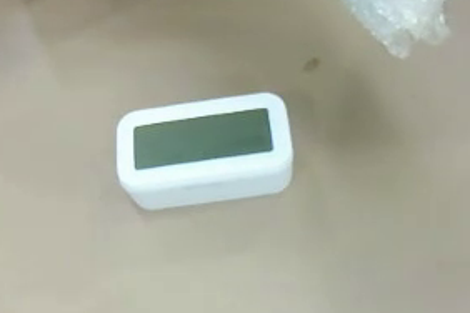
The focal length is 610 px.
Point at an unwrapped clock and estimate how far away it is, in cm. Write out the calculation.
Pixel: (204, 152)
Endpoints: (116, 165), (291, 140)
Apparent span = √((291 − 116)² + (165 − 140)²) = 177 px
Physical span ≈ 12.5 cm
Depth = focal length × physical span / apparent span = 610 × 12.5 / 177 = 43.1 cm
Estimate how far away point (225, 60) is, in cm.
49.6
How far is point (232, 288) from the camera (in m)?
0.416
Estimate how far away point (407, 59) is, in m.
0.473
